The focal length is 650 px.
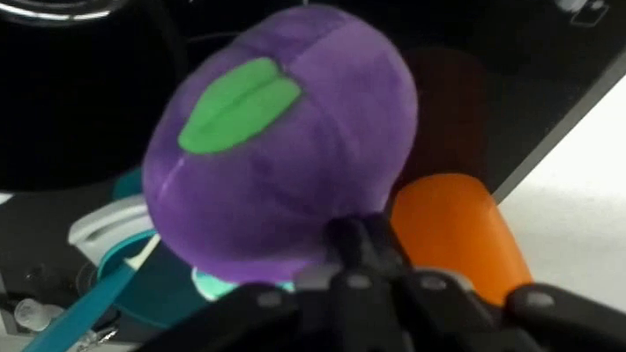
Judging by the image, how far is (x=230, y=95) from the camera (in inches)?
6.13

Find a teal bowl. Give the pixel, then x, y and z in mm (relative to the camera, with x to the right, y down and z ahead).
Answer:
(162, 293), at (-69, 54, 292)

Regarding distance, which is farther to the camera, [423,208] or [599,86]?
[423,208]

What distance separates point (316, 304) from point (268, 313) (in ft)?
0.053

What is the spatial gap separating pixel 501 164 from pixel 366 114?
8.05 inches

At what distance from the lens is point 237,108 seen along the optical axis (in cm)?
15.4

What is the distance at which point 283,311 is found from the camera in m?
0.117

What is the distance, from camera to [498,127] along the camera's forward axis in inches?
12.62

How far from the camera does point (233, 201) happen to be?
0.509 feet

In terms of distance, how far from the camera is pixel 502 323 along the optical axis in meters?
0.121

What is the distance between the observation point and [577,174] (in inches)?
14.36

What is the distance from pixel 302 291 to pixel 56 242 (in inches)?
12.47

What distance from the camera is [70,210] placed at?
0.371 m

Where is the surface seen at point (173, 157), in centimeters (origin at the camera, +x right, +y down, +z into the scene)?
(-3.5, -0.5, 15.7)

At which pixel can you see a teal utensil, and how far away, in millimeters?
(61, 338), 245 millimeters

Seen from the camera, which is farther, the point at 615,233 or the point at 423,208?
the point at 615,233

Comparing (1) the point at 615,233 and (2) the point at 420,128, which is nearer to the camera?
(2) the point at 420,128

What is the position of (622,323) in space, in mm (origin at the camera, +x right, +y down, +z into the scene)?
(53, 25, 119)

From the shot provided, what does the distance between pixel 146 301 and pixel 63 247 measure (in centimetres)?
14.6

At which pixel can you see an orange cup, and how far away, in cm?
(462, 232), 32.1 cm
